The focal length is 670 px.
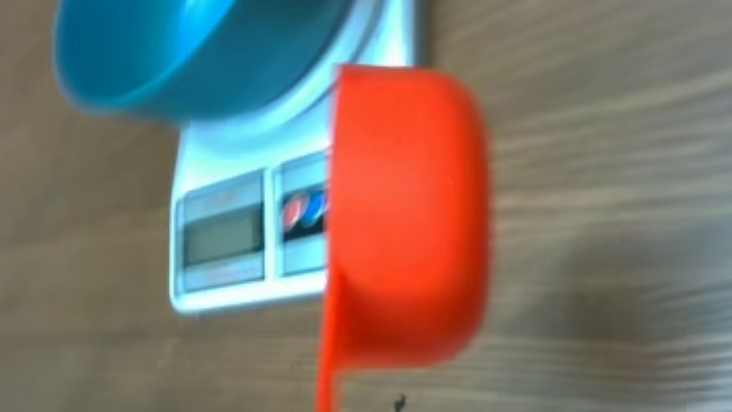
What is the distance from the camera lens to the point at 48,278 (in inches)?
18.58

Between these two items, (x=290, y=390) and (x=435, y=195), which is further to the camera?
(x=290, y=390)

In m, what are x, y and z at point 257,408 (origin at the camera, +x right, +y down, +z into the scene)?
(-0.052, 0.096, 0.315)

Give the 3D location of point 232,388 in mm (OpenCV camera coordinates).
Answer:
(-66, 90, 328)

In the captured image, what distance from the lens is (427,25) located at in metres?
0.328

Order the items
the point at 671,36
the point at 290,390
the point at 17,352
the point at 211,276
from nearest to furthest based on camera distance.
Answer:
the point at 671,36 → the point at 290,390 → the point at 211,276 → the point at 17,352

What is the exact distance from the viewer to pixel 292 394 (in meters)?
0.304

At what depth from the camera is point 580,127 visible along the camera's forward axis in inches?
10.31

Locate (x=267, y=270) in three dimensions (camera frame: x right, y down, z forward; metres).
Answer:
(-0.047, 0.031, 0.318)

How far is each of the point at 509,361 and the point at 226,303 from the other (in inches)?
5.83

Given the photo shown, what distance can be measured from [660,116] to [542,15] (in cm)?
7.3

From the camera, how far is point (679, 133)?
238 millimetres

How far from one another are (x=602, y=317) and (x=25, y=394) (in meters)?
0.386

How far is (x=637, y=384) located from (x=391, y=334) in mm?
151

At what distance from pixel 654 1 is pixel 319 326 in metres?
0.193

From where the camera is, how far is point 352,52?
0.306m

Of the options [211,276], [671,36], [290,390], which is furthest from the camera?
[211,276]

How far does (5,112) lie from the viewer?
0.617 metres

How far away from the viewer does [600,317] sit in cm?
23.4

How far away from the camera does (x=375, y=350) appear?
4.08 inches

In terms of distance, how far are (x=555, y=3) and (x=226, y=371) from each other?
0.757 feet

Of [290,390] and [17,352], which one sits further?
[17,352]

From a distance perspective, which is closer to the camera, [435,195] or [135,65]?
[435,195]
